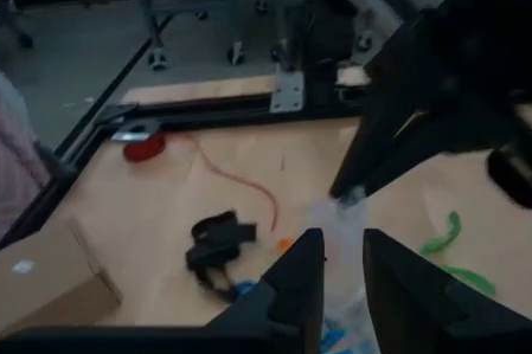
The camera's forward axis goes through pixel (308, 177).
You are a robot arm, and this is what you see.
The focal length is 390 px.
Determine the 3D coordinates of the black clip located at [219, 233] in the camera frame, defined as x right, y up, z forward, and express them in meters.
(-0.093, -0.060, 0.405)
